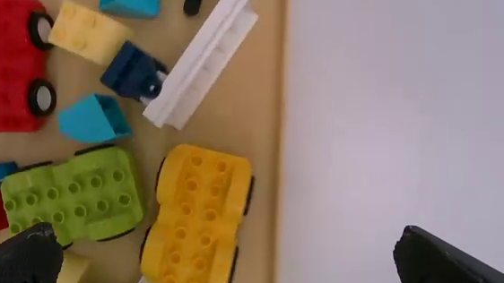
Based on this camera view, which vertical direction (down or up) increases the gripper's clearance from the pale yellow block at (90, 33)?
down
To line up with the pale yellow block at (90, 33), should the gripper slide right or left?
left
